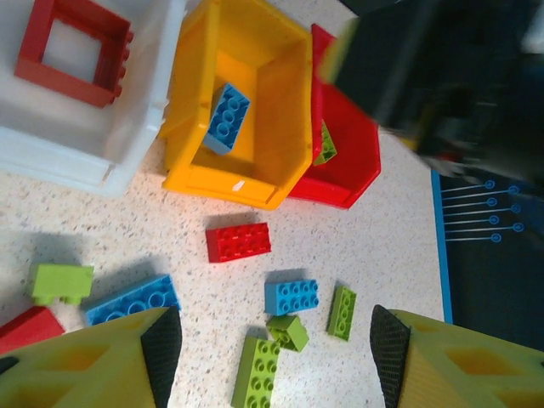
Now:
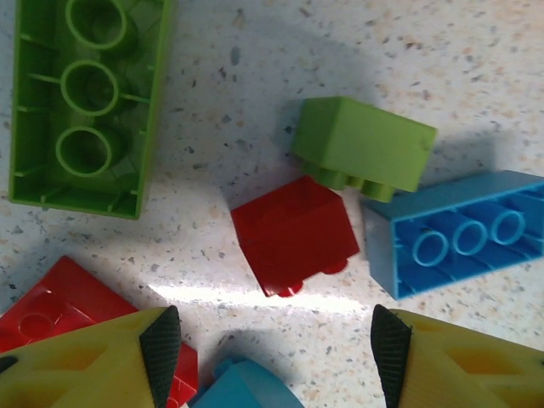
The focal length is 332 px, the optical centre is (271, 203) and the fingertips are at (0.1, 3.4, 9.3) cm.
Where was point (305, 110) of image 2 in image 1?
[30, 270]
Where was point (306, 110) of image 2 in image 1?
[30, 270]
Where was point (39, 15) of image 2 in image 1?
out of view
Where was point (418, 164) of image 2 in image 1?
[87, 283]
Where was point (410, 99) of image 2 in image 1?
[96, 251]
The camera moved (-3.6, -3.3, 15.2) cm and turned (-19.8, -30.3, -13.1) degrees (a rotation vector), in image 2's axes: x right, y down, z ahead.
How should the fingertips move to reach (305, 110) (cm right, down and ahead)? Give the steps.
Match in image 1: (30, 270)
Lens distortion: too large to triangulate
Depth by eye: about 10.8 cm
Right of the camera = (x - centre x) * depth / focal length = (305 - 271) * 10.8 / 332 = 1.1 cm
Down from the camera = (y - centre y) * depth / focal length = (110 - 203) * 10.8 / 332 = -3.0 cm
Offset = (right, down, depth) - fingertips = (1.1, -3.0, 10.8) - (0.1, 3.4, 9.3) = (1.0, -6.4, 1.5) cm
Between the fingers? no
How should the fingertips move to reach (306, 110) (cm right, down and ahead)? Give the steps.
Match in image 1: (30, 270)
Lens distortion: too large to triangulate
Depth by eye: about 10.7 cm
Right of the camera = (x - centre x) * depth / focal length = (306 - 271) * 10.7 / 332 = 1.1 cm
Down from the camera = (y - centre y) * depth / focal length = (110 - 203) * 10.7 / 332 = -3.0 cm
Offset = (right, down, depth) - fingertips = (1.1, -3.0, 10.7) - (0.1, 3.4, 9.3) = (1.0, -6.4, 1.4) cm
Between the fingers? no
